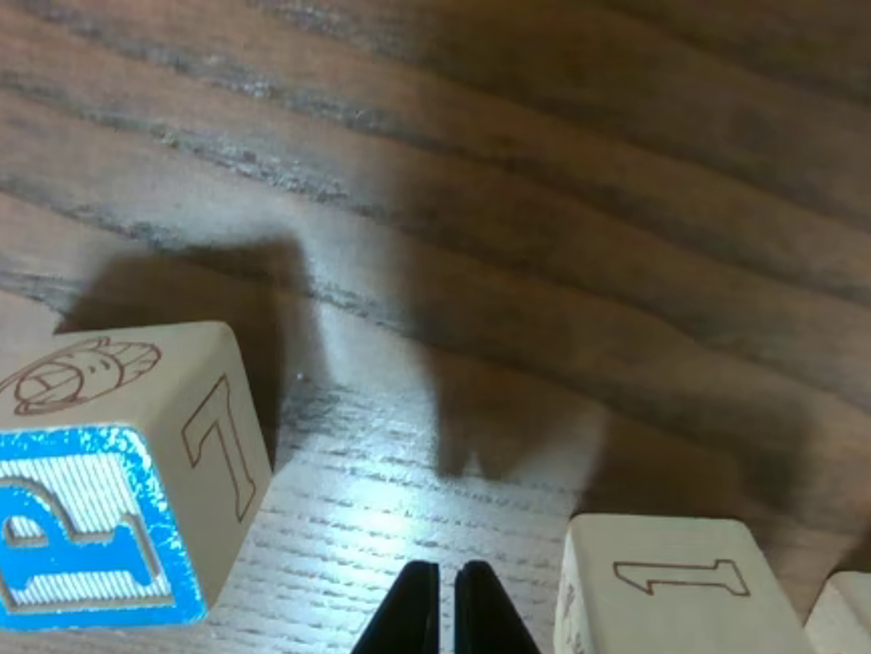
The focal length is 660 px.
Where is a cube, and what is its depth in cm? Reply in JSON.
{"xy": [89, 469], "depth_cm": 7.3}
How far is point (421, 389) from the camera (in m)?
0.100
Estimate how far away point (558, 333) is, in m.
0.096
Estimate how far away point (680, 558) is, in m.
0.100
